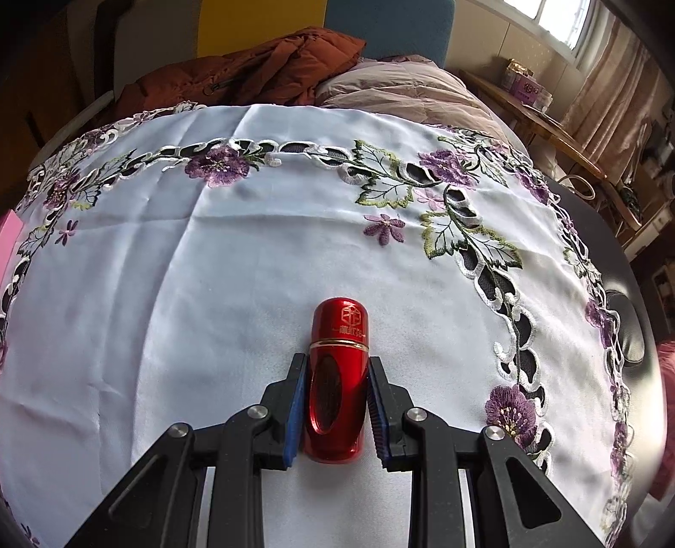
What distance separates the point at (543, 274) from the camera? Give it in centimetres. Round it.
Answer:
18 cm.
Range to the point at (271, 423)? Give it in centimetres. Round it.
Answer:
7 cm.
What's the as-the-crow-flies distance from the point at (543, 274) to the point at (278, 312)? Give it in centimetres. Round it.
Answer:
22 cm.
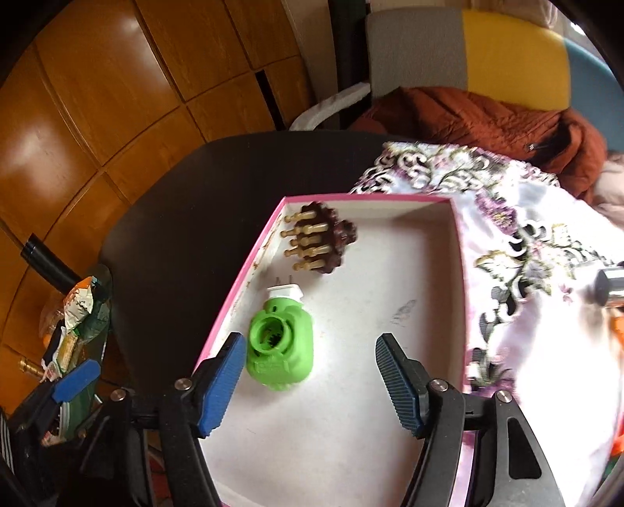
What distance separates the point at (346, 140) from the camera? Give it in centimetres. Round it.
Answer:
38 cm.
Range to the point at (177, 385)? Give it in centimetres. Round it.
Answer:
7 cm.
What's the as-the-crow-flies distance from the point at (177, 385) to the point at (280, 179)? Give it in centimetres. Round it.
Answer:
34 cm.
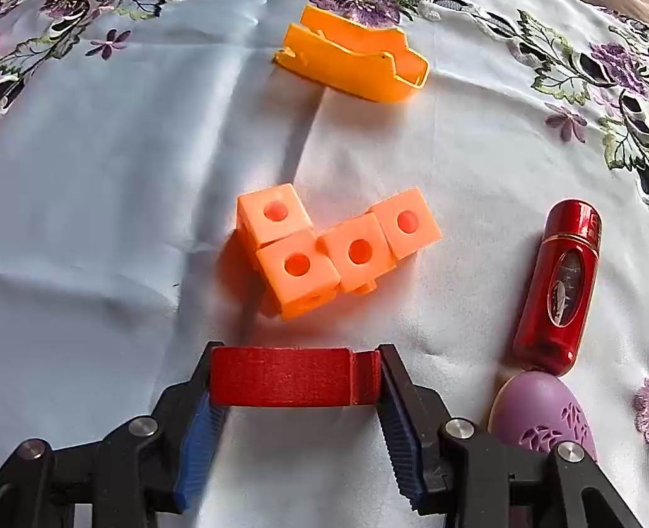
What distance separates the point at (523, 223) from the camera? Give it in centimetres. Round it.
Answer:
15 cm.
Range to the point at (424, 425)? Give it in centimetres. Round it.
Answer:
8 cm.
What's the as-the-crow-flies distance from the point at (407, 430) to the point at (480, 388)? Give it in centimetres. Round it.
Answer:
6 cm.
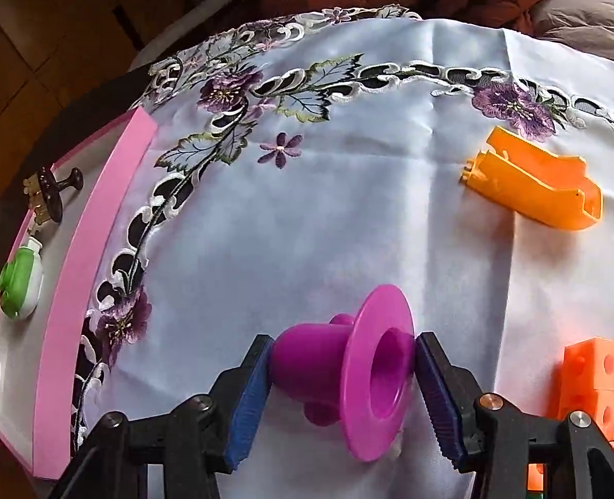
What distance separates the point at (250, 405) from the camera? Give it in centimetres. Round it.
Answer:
9 cm.
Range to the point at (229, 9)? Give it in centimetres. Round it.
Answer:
73 cm.
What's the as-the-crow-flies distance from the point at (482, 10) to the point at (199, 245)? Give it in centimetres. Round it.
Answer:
49 cm.
